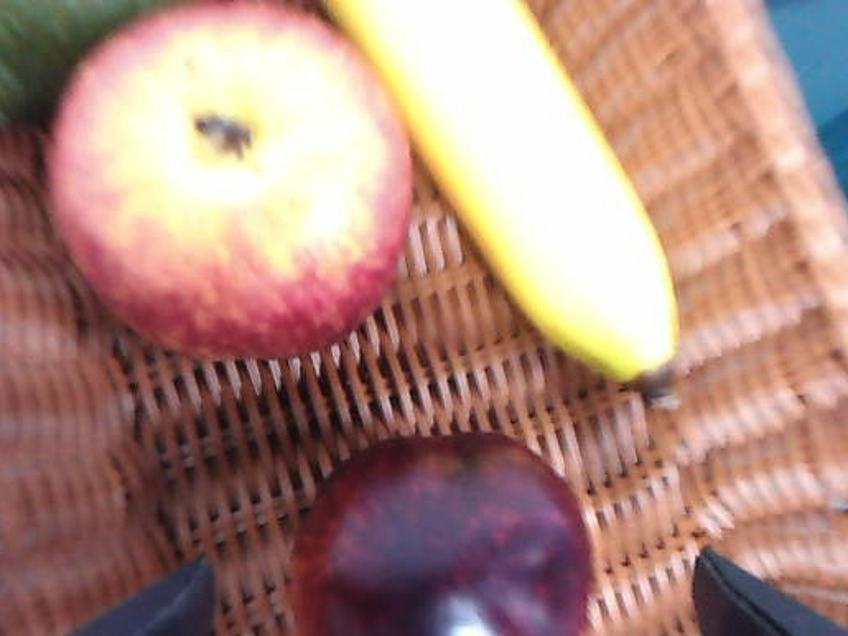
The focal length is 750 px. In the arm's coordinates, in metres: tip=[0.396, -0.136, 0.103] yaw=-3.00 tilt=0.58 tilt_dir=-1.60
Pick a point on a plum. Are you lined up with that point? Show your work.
Plum: at (445, 577)
Going straight down, the gripper lands at: (458, 575)
Gap right in the picture ≈ -0.003 m
Gap up in the picture ≈ -0.001 m
Picture right, in the arm's axes = (cos(yaw), sin(yaw)) = (cos(-3.00), sin(-3.00)) = (-0.990, -0.141)
Picture up, in the arm's axes = (-sin(yaw), cos(yaw)) = (0.141, -0.990)
Move = gap right × picture right + gap up × picture up = -0.003 × (-0.990, -0.141) + (-0.001) × (0.141, -0.990) = (0.003, 0.001) m
New position = tip + move = (0.396, -0.136) + (0.003, 0.001) = (0.399, -0.135) m
Length of the move = √(0.003² + 0.001²) = 0.003 m
Lined up (within 0.02 m)? 0.003 < 0.02, so yes
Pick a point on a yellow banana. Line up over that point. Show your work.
Yellow banana: at (511, 183)
Going straight down, the gripper lands at: (458, 575)
Gap right in the picture ≈ 0.014 m
Gap up in the picture ≈ 0.085 m
Picture right, in the arm's axes = (cos(yaw), sin(yaw)) = (cos(-3.00), sin(-3.00)) = (-0.990, -0.141)
Picture up, in the arm's axes = (-sin(yaw), cos(yaw)) = (0.141, -0.990)
Move = gap right × picture right + gap up × picture up = 0.014 × (-0.990, -0.141) + 0.085 × (0.141, -0.990) = (-0.002, -0.086) m
New position = tip + move = (0.396, -0.136) + (-0.002, -0.086) = (0.394, -0.222) m
Length of the move = √((-0.002)² + (-0.086)²) = 0.086 m
Lined up already (within 0.02 m)? 0.086 ≥ 0.02, so no
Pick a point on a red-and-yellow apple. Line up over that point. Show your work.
Red-and-yellow apple: at (232, 173)
Going straight down, the gripper lands at: (458, 575)
Gap right in the picture ≈ -0.041 m
Gap up in the picture ≈ 0.068 m
Picture right, in the arm's axes = (cos(yaw), sin(yaw)) = (cos(-3.00), sin(-3.00)) = (-0.990, -0.141)
Picture up, in the arm's axes = (-sin(yaw), cos(yaw)) = (0.141, -0.990)
Move = gap right × picture right + gap up × picture up = -0.041 × (-0.990, -0.141) + 0.068 × (0.141, -0.990) = (0.050, -0.062) m
New position = tip + move = (0.396, -0.136) + (0.050, -0.062) = (0.446, -0.198) m
Length of the move = √(0.050² + (-0.062)²) = 0.080 m
Lined up already (within 0.02 m)? 0.080 ≥ 0.02, so no
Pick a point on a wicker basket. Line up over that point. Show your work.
Wicker basket: at (842, 412)
Going straight down, the gripper lands at: (458, 575)
Gap right in the picture ≈ 0.084 m
Gap up in the picture ≈ 0.032 m
Picture right, in the arm's axes = (cos(yaw), sin(yaw)) = (cos(-3.00), sin(-3.00)) = (-0.990, -0.141)
Picture up, in the arm's axes = (-sin(yaw), cos(yaw)) = (0.141, -0.990)
Move = gap right × picture right + gap up × picture up = 0.084 × (-0.990, -0.141) + 0.032 × (0.141, -0.990) = (-0.079, -0.044) m
New position = tip + move = (0.396, -0.136) + (-0.079, -0.044) = (0.317, -0.180) m
Length of the move = √((-0.079)² + (-0.044)²) = 0.090 m
Lined up already (within 0.02 m)? 0.090 ≥ 0.02, so no
